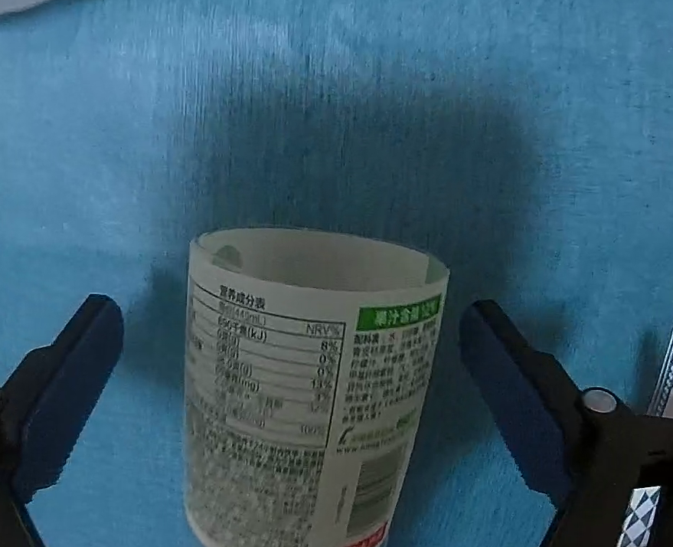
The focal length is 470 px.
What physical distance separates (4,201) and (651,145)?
24.0 cm

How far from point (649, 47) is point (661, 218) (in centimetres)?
6.7

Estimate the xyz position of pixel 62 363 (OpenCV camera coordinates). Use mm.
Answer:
(-55, 21, 85)

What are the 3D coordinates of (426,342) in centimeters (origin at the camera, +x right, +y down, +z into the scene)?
(1.9, 1.5, 10.0)

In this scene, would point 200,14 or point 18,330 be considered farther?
point 18,330

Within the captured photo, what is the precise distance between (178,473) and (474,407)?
0.113 meters

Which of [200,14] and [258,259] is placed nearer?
[258,259]

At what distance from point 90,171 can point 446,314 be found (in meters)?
0.126

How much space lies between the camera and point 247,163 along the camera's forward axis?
0.451 ft

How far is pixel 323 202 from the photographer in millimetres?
143

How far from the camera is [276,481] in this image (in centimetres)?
9.5

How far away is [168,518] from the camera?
17.1cm

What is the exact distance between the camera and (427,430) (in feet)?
0.550

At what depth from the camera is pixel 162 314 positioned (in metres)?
0.148

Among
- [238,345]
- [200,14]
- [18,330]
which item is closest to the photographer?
[238,345]

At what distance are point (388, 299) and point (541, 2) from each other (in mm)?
121

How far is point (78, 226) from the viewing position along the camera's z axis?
13.8 centimetres

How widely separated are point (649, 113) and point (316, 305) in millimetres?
152

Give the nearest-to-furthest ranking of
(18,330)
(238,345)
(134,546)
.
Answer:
1. (238,345)
2. (18,330)
3. (134,546)

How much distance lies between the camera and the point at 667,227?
15.9cm

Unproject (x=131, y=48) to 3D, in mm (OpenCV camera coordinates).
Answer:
(-64, -68, 124)

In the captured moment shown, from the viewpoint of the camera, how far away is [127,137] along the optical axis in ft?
0.432

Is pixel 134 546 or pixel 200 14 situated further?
pixel 134 546
